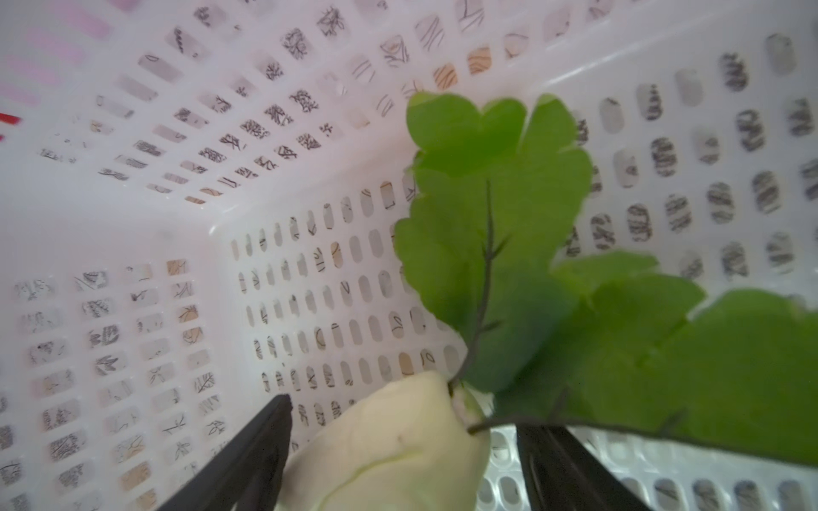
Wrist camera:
### Give the horizontal offset in the image from the fingertips to the white perforated basket at (x=208, y=190).
1. right: 85 mm
2. left: 85 mm
2.

### How much does the wrist need to advance for the fingertips to be even with the white perforated basket at (x=208, y=190)?
1. 105 mm
2. 177 mm
3. 296 mm
4. 63 mm
4.

### Q: Based on the wrist camera image, which vertical direction must the end effector shift to point directly at the white perforated basket at (x=208, y=190)?
1. down
2. up
2.

